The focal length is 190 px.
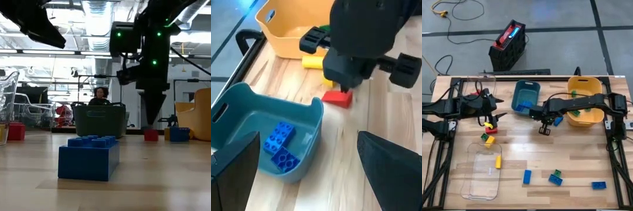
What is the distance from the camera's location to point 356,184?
307mm

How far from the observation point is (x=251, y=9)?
2.974 meters

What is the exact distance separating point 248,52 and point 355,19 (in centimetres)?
45.1

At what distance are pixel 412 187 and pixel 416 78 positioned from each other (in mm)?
235

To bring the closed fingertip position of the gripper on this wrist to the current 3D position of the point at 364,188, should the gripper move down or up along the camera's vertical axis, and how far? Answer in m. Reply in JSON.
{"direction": "down", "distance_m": 0.109}

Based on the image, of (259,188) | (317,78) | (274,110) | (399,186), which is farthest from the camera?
(317,78)

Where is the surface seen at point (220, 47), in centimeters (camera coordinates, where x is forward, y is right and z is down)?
(237.6, -128.0, -77.5)

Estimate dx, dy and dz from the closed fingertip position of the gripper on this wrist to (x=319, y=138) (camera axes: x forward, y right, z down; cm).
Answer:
(23.3, 0.8, 3.9)

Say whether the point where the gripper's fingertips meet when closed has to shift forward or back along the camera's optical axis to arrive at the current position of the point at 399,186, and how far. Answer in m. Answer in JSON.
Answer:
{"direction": "back", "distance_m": 0.035}

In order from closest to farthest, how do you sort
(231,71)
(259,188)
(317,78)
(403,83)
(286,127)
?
(403,83), (259,188), (286,127), (317,78), (231,71)

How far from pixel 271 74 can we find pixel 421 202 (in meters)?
0.477

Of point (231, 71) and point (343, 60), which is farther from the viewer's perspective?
point (231, 71)

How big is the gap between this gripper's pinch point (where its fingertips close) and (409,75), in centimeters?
21.5

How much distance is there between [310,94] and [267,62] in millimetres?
190

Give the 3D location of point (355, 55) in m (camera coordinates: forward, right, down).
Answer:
(0.198, 0.038, -0.050)

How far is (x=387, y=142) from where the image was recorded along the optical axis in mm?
92

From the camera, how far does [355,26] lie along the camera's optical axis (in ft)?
0.589

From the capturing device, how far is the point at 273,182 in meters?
0.321

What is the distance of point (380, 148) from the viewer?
0.086 meters

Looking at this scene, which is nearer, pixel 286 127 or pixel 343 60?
pixel 343 60

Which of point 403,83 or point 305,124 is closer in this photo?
point 403,83

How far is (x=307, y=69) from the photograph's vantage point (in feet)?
1.621

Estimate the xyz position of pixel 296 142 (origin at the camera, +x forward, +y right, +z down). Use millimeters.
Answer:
(360, -39, 71)

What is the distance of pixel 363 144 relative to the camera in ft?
0.332

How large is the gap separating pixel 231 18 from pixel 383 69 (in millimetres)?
3260

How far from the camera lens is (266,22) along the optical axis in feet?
1.640

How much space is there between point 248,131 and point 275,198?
15.3cm
